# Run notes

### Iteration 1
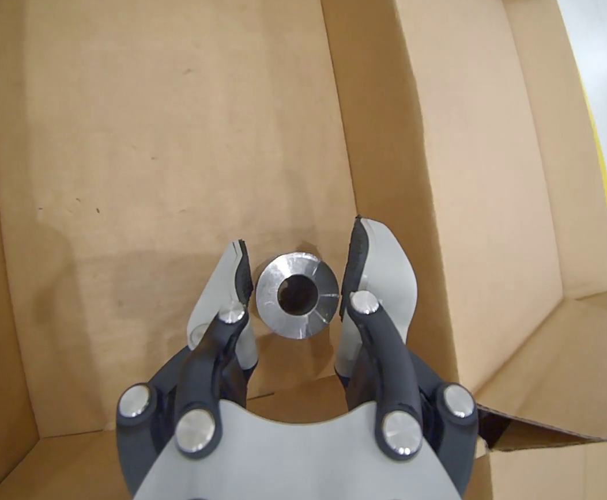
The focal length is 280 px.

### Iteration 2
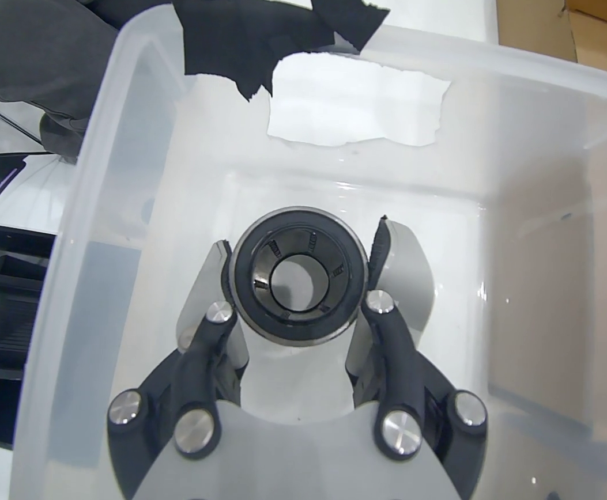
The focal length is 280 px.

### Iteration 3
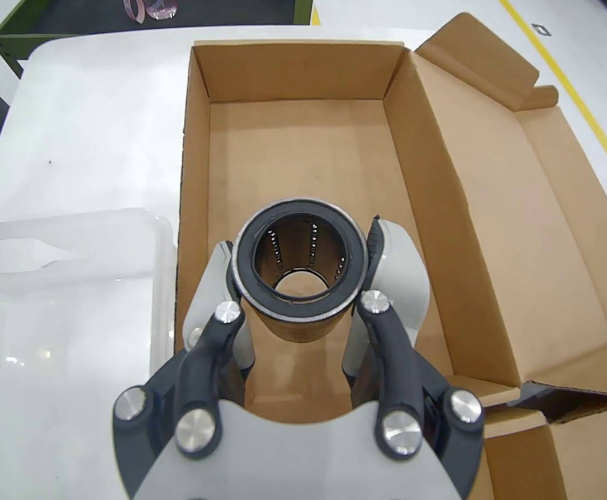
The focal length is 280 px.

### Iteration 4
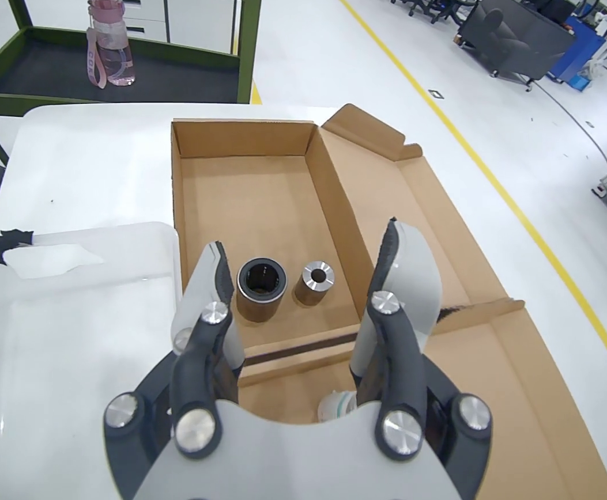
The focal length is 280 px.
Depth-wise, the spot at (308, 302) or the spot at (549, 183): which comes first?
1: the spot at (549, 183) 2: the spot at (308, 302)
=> 2
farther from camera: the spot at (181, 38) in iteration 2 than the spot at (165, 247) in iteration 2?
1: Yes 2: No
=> 2
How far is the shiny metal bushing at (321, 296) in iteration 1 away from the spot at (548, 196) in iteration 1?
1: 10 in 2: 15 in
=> 1
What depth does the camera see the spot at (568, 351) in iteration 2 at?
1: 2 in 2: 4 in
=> 2
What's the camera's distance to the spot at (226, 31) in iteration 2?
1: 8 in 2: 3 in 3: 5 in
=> 2
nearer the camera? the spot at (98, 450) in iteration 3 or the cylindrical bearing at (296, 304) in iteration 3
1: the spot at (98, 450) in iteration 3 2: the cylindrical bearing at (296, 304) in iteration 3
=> 2
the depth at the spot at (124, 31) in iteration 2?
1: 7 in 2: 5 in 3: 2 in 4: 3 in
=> 4
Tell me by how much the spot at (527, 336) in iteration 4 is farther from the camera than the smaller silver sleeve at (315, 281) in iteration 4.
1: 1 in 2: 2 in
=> 2
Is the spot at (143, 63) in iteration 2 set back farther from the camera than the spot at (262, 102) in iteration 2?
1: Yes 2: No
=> 2
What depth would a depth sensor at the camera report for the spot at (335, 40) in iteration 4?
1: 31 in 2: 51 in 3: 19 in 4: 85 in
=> 4
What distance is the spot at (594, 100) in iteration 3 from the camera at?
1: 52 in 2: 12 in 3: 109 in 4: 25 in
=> 1
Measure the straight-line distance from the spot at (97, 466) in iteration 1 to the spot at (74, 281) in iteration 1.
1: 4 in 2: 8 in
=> 1
